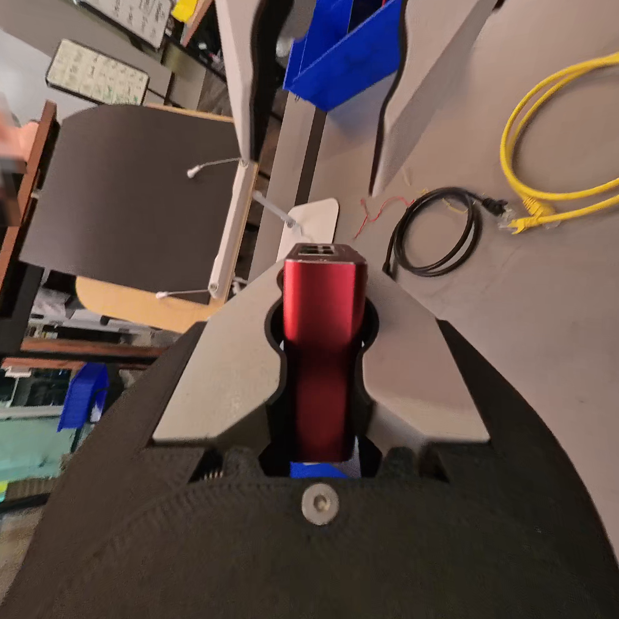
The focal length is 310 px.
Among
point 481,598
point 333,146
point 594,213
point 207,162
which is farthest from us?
point 333,146

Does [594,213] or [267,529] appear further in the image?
[594,213]

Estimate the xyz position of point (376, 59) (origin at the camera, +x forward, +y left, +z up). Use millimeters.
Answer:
(460, -109, 404)

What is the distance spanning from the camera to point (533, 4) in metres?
0.325

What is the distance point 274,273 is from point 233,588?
0.090m

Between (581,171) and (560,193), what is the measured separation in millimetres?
24

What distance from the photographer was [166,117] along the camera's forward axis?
0.478 meters

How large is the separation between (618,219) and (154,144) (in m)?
0.592

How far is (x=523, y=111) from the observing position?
0.319 m

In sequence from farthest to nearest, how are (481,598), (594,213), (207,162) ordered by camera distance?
(207,162) → (594,213) → (481,598)

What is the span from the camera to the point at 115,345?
2568 millimetres

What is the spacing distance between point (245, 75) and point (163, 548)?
11.7cm

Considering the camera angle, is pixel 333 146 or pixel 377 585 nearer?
pixel 377 585

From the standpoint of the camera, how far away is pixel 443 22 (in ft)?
0.239

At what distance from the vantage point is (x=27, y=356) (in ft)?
5.338

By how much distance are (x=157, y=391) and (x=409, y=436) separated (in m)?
0.058

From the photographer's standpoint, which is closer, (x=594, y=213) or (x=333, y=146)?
(x=594, y=213)

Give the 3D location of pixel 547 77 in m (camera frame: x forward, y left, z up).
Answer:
(0.304, -0.259, 0.254)

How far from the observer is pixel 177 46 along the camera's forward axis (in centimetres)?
149.5

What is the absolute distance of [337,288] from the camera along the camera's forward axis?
84 millimetres

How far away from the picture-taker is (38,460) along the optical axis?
13.060 ft

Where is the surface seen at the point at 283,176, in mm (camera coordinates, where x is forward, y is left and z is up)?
(711, 59, 323)

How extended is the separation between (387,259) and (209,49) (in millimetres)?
3127
